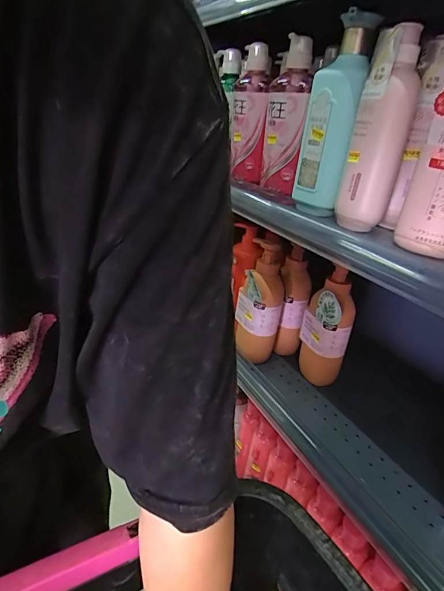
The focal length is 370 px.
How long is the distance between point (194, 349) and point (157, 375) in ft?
0.09

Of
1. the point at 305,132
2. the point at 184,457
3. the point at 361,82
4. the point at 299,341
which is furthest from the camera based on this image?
the point at 299,341

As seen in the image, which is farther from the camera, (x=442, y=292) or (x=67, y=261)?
(x=442, y=292)

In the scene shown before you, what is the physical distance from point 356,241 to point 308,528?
0.32m

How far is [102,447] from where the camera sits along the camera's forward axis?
0.26 meters

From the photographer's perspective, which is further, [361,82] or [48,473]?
[361,82]

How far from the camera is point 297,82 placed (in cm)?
52.3

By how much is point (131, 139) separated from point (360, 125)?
36.2 centimetres

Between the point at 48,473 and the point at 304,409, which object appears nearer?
the point at 48,473

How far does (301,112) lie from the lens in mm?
512

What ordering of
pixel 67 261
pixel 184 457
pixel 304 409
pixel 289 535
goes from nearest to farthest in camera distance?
pixel 67 261 < pixel 184 457 < pixel 289 535 < pixel 304 409

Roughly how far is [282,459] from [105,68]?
2.381 feet

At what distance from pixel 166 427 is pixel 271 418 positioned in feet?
1.54

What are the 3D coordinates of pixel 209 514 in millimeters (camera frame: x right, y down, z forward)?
(-8, 146, 246)

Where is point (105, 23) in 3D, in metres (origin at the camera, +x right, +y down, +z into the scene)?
(-0.046, -0.108, 0.147)

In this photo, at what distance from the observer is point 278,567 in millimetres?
388

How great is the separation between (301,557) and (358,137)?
1.500ft

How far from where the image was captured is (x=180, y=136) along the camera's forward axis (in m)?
0.17

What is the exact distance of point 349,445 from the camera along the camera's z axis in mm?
587

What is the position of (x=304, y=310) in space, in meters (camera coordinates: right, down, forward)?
(0.158, 0.028, 0.705)

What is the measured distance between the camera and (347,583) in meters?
0.32

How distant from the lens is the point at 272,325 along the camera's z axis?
719mm

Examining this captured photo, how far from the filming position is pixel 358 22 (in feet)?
1.41
